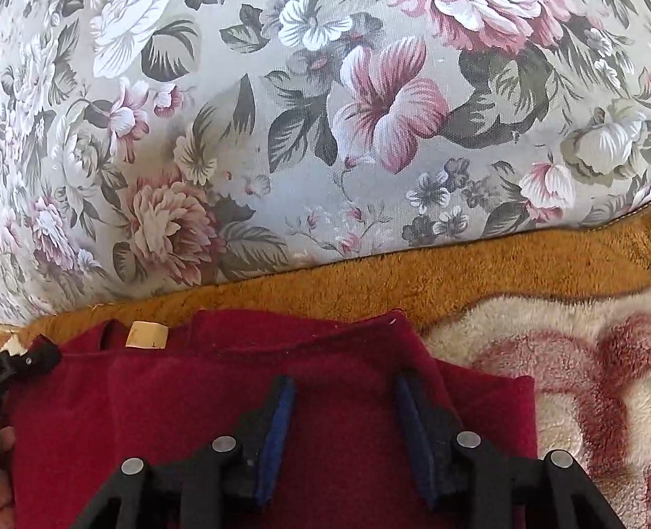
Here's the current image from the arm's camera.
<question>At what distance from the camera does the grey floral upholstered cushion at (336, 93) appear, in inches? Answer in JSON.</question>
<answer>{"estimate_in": 5.7}</answer>
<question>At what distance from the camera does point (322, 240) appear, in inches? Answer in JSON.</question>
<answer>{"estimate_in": 7.5}</answer>
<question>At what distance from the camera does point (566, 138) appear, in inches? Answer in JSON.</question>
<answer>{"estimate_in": 4.9}</answer>
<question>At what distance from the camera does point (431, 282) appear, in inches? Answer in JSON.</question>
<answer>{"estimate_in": 6.3}</answer>
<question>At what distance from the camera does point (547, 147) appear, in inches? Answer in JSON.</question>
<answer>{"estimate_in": 5.2}</answer>
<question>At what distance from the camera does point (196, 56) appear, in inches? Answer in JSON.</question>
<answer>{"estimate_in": 5.8}</answer>
